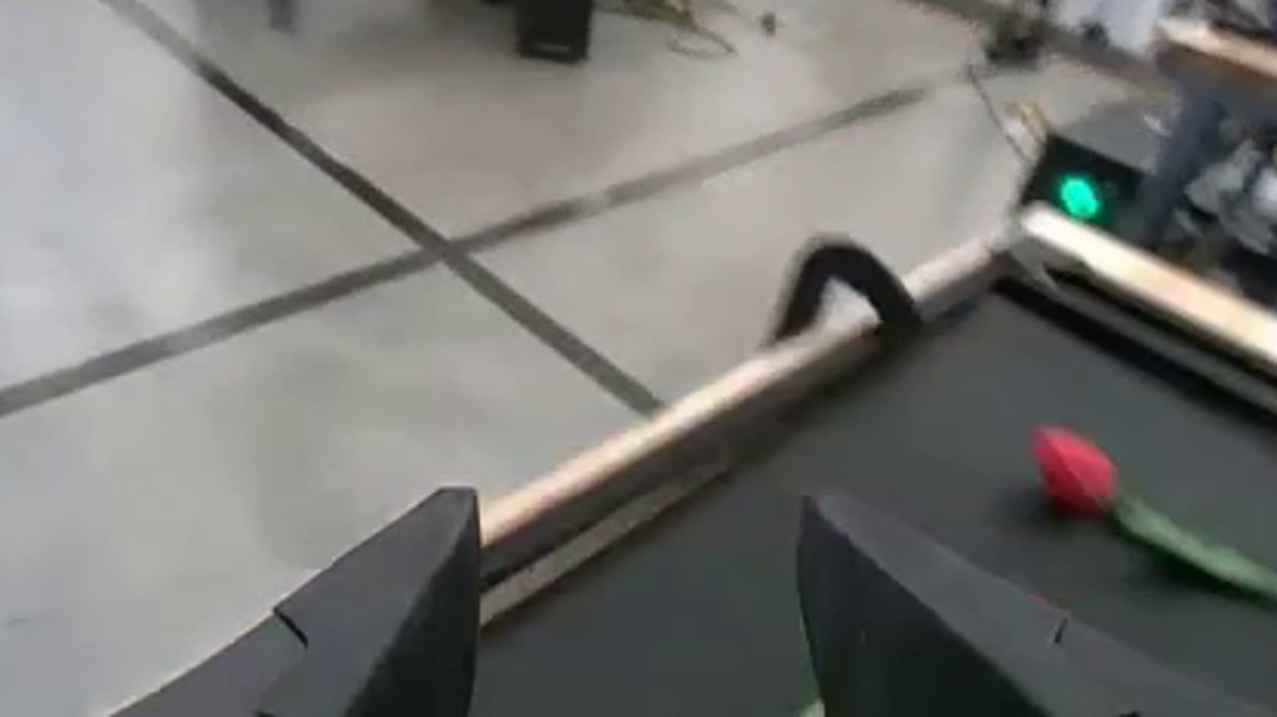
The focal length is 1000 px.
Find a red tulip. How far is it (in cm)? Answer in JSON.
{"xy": [1078, 469], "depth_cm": 57.3}
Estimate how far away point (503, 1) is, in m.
4.046
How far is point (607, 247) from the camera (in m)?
2.598
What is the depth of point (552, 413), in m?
2.052
